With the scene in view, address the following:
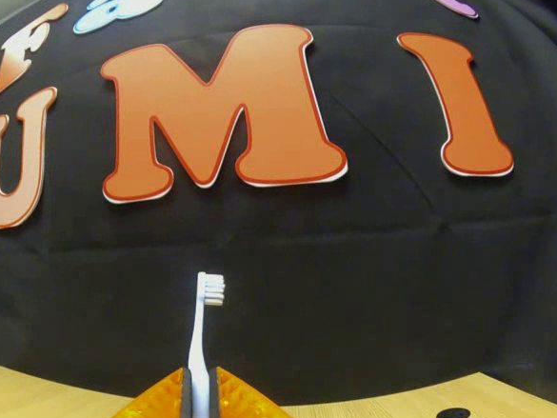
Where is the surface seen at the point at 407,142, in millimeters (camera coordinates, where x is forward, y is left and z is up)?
(381, -179, 104)

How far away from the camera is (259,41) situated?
0.398 m

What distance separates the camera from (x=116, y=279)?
388 millimetres

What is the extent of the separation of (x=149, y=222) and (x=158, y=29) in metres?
0.387

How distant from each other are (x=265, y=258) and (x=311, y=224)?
0.077m

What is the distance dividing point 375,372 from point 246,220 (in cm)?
31.0

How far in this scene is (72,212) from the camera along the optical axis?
396mm

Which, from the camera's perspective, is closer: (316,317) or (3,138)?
(316,317)

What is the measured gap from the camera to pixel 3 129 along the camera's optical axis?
1.388 ft

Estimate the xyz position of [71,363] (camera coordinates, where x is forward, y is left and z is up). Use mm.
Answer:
(380, 349, -309)

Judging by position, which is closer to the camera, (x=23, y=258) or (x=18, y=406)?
(x=18, y=406)

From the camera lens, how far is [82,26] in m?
0.442

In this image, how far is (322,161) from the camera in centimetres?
38.2

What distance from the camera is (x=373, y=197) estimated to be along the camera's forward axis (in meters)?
0.380

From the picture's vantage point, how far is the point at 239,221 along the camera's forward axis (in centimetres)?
38.5

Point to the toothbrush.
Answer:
(200,358)

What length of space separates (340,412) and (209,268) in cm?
30.3
